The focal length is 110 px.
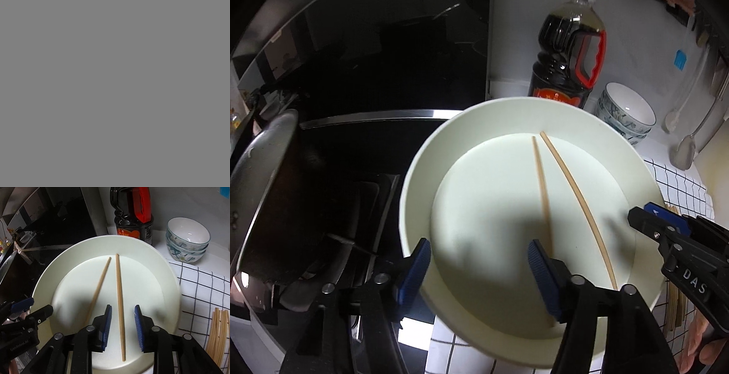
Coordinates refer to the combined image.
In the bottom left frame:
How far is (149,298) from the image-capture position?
191 millimetres

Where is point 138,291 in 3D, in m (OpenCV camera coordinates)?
(0.046, 0.021, 0.204)

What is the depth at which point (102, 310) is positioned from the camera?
0.645 ft

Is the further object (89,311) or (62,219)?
(62,219)

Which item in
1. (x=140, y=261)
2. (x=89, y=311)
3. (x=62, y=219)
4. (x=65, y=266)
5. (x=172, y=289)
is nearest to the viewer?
(x=172, y=289)

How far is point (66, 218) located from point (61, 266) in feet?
0.55

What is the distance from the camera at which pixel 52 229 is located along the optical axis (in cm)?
34.0

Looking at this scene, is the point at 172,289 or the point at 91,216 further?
the point at 91,216

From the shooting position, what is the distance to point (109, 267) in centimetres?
25.0

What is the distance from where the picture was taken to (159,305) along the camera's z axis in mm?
179

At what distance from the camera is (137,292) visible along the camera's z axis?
203 millimetres

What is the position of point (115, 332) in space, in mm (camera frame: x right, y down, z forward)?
(0, 89, 170)

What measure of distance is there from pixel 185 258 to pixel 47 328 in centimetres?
35.5

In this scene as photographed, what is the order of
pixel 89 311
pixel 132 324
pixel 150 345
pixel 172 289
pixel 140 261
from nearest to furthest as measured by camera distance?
pixel 150 345
pixel 172 289
pixel 132 324
pixel 89 311
pixel 140 261

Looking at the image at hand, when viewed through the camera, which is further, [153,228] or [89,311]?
[153,228]

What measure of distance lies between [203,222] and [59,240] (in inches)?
21.05

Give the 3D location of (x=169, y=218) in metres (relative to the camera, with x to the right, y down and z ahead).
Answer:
(0.157, -0.189, 0.244)

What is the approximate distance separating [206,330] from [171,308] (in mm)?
124

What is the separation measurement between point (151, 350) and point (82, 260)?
0.26m

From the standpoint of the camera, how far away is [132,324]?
6.76 inches

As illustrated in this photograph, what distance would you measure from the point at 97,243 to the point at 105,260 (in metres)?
0.05

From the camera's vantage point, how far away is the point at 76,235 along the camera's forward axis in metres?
0.34

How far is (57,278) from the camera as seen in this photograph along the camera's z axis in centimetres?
25.1
